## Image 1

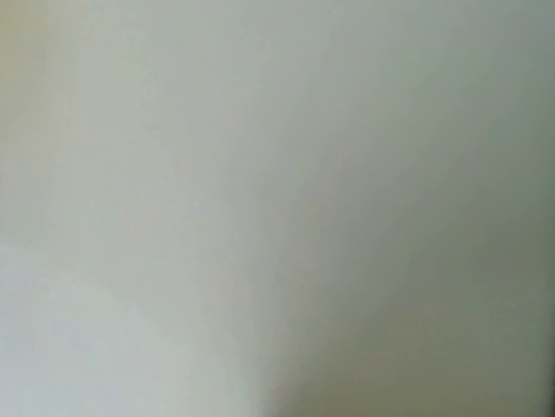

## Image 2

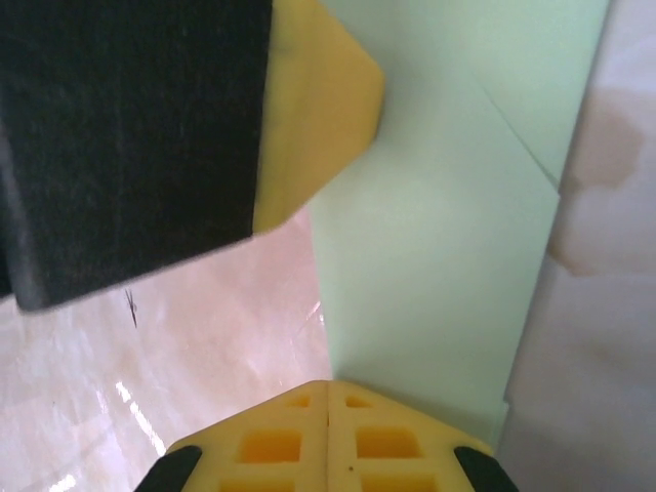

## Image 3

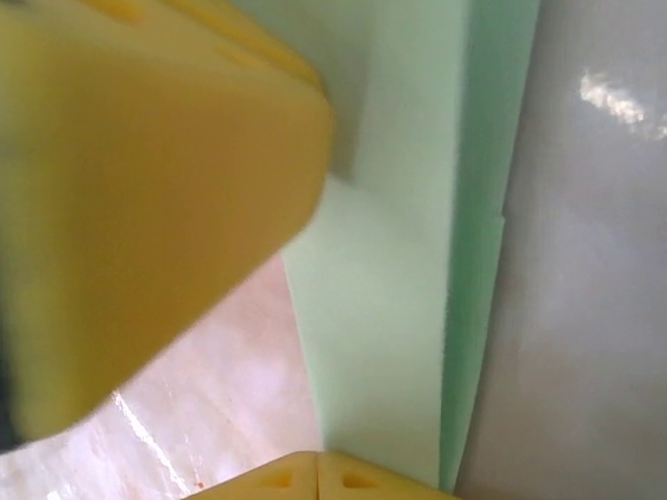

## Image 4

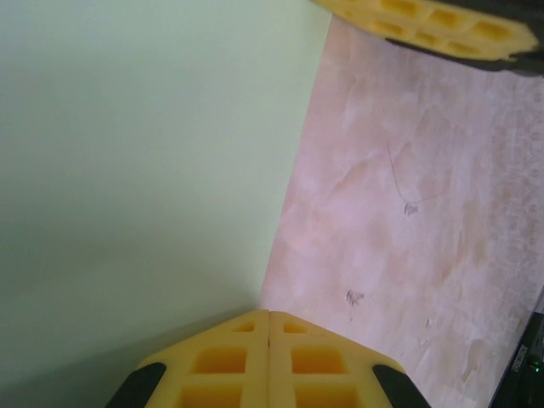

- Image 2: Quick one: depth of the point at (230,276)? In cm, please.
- 11.4cm.
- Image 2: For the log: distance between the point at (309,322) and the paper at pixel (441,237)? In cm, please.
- 4.1cm.
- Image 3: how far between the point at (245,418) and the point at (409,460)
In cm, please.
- 3.5cm.
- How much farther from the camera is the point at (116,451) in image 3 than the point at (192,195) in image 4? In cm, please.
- 5.7cm.
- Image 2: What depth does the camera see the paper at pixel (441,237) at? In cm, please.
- 7.7cm.
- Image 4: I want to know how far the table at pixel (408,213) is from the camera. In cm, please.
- 15.4cm.
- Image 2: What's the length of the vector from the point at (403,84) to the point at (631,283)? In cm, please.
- 5.5cm.
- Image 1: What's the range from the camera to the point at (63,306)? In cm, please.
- 11.5cm.
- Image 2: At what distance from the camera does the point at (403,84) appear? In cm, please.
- 8.3cm.
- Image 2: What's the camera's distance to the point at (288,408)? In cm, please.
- 7.7cm.
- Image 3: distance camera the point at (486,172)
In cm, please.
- 7.0cm.
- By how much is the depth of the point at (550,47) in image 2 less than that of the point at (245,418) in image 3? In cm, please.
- 3.4cm.
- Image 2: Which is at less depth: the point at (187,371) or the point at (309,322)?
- The point at (309,322).
